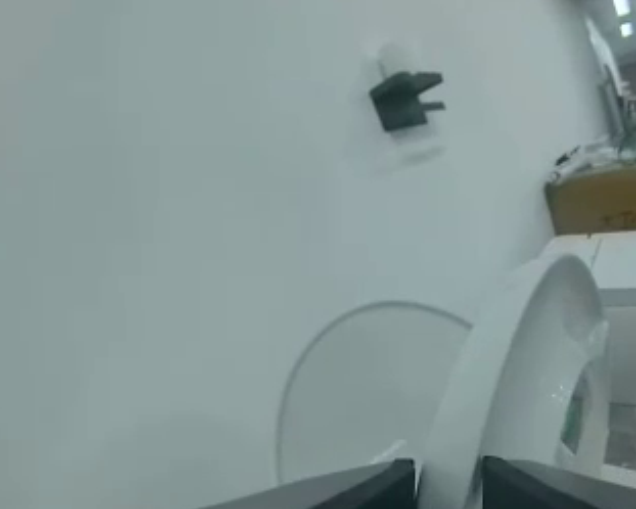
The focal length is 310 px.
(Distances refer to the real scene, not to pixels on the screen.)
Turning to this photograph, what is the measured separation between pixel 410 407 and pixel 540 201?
1287mm

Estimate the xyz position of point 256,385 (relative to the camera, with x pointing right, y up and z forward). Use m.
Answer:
(-0.106, -0.201, 0.485)

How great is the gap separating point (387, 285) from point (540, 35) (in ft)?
6.789

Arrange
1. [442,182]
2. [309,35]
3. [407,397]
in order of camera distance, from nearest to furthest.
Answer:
[407,397] → [309,35] → [442,182]

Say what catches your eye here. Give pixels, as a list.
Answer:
- seat (530,379)

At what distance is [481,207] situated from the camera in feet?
2.811

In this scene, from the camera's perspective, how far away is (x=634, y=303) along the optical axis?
46.8 cm

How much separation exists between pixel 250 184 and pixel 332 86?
11.16 inches

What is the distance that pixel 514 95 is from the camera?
3.591 ft

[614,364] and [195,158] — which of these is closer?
[195,158]

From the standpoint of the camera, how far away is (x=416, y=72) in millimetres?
648

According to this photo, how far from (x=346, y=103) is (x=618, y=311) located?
818 millimetres

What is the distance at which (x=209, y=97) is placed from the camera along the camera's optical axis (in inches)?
20.51

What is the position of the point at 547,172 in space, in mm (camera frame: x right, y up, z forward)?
(1032, 441, 1191)

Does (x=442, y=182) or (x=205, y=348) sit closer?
(x=205, y=348)

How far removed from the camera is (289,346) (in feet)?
1.715

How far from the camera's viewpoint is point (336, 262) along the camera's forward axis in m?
0.592

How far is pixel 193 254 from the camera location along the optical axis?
1.577 feet
